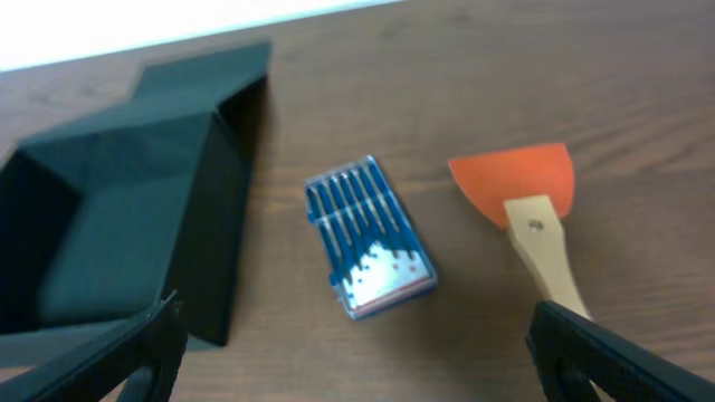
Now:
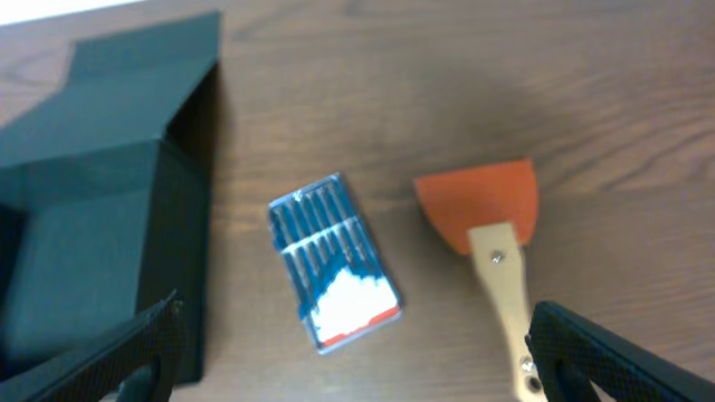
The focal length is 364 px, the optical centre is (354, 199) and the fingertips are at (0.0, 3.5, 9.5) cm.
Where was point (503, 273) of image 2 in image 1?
[543, 241]
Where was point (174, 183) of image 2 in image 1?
[221, 152]
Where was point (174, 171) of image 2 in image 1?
[222, 142]
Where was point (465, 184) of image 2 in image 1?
[499, 164]
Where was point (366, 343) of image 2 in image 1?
[400, 312]
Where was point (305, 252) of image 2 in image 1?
[339, 223]
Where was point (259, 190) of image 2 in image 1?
[296, 176]
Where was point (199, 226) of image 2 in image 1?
[238, 201]
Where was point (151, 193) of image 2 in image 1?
[198, 163]
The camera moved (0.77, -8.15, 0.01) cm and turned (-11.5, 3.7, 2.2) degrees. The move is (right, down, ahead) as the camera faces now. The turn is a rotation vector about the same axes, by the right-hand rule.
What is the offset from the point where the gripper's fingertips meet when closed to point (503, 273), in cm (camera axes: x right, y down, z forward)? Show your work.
Match in image 1: (543, 241)
Lens distortion: small
With the camera's turn undone = (543, 241) rotated by (11.5, -3.7, -2.2) degrees = (514, 161)
Shift in y = 161 − 273 = -112 px
Pixels from centre = 161 − 199 = -38 px
Depth = (focal length × move down − pixels from centre × move ahead) ÷ shift = (364 × (-8.15) − (-38) × 0.01) ÷ (-112) = (-2966.6 − (-0.38)) ÷ (-112) = -2966.22 ÷ (-112) = 26.5 cm
Right of the camera ≈ 11.0 cm
Down from the camera ≈ 5.4 cm
Offset = (right, down, depth) − fingertips = (11.0, 5.4, 26.5) − (0.0, 3.5, 9.5) = (11.0, 1.9, 17.0) cm
Would the fingertips close on that exact spot? no
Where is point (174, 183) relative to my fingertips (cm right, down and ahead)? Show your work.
Match in image 1: (221, 152)
Lens distortion: small
With the camera's turn undone = (221, 152) rotated by (11.5, -3.7, -2.2) degrees = (183, 78)
Shift in y = 78 − 183 = -105 px
Pixels from centre = 78 − 199 = -121 px
Depth = (focal length × move down − pixels from centre × move ahead) ÷ shift = (364 × (-8.15) − (-121) × 0.01) ÷ (-105) = (-2966.6 − (-1.21)) ÷ (-105) = -2965.39 ÷ (-105) = 28.2 cm
Right of the camera = (x − centre x) × depth ÷ focal length = (174 − 354) × 28.2 ÷ 364 = -13.9 cm
Down from the camera = (y − centre y) × depth ÷ focal length = (183 − 199) × 28.2 ÷ 364 = -1.2 cm
Offset = (right, down, depth) − fingertips = (-13.9, -1.2, 28.2) − (0.0, 3.5, 9.5) = (-13.9, -4.7, 18.7) cm
Would the fingertips close on that exact spot? no
